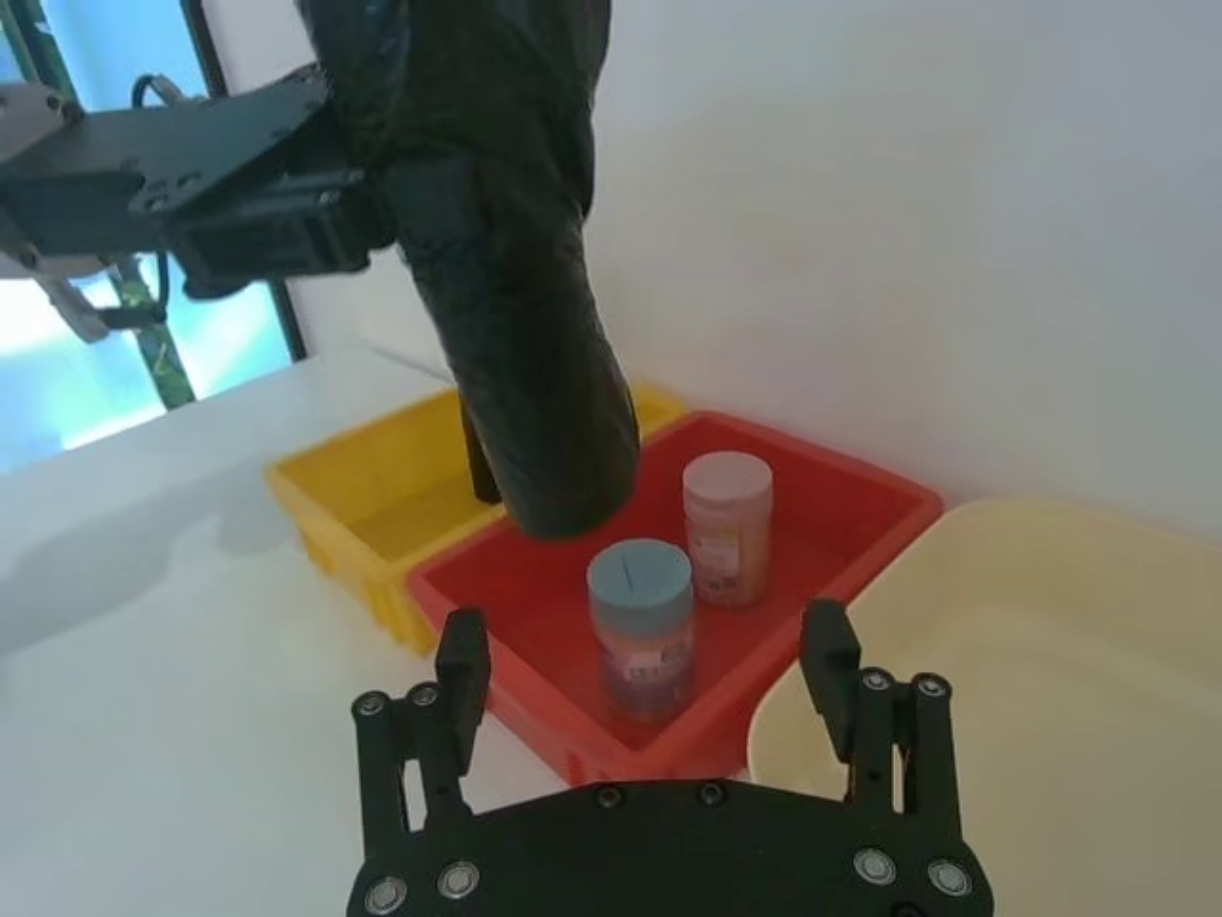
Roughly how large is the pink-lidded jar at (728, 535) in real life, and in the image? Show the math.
True span ≈ 9.0 cm
Opposite edges: (728, 451), (728, 606)
Span in the image = 606 - 451 = 155 px
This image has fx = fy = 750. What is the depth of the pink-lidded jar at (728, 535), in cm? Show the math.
Distance from the camera = focal length × true span / span in the image = 750 × 9.0 / 155 = 43.5 cm
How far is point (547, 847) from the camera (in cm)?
10.3
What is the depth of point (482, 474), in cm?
55.2
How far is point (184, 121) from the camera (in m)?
0.212
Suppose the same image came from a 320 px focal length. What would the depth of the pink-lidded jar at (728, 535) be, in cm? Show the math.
Distance from the camera = focal length × true span / span in the image = 320 × 9.0 / 155 = 18.6 cm
